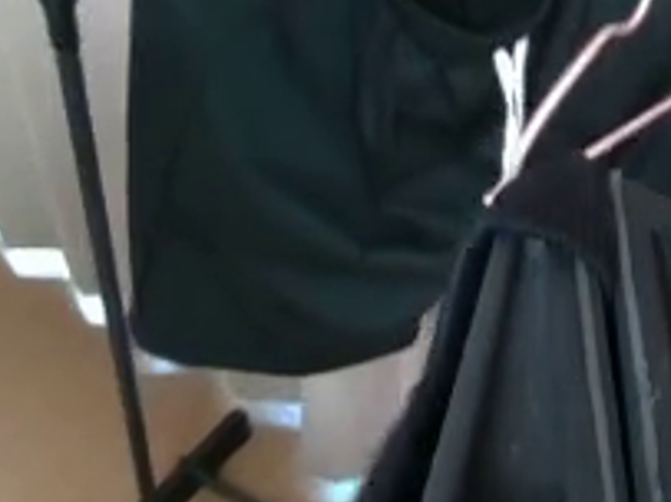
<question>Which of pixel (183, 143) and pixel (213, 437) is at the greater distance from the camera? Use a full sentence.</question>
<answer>In terms of distance to the camera, between pixel (183, 143) and pixel (213, 437) the larger belongs to pixel (213, 437).</answer>
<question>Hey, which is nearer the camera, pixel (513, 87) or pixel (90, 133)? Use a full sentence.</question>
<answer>Weighing pixel (513, 87) against pixel (90, 133) for camera distance, the nearer is pixel (513, 87).</answer>
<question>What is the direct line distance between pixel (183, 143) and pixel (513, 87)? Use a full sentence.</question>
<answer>From pixel (183, 143) to pixel (513, 87) it is 22.7 centimetres.</answer>
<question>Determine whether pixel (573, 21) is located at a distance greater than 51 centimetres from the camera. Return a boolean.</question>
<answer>True</answer>
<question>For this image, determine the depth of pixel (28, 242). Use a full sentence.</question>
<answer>The camera is separated from pixel (28, 242) by 194.1 centimetres.</answer>
